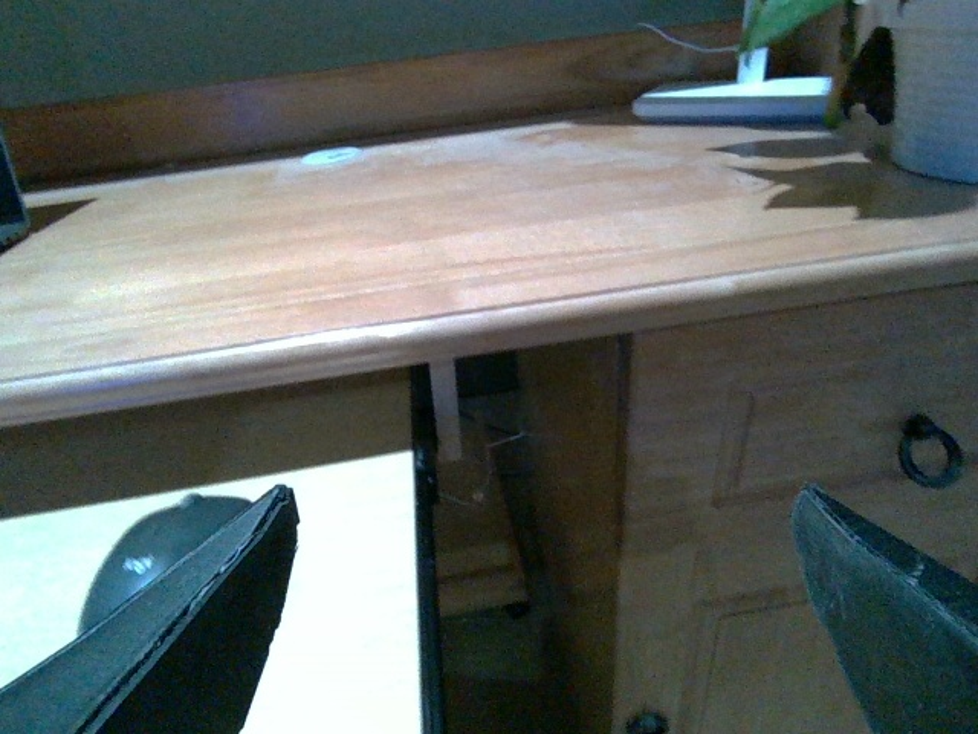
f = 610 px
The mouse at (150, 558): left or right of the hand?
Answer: left
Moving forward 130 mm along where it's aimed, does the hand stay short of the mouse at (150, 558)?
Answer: nope
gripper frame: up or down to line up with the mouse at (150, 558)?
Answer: down
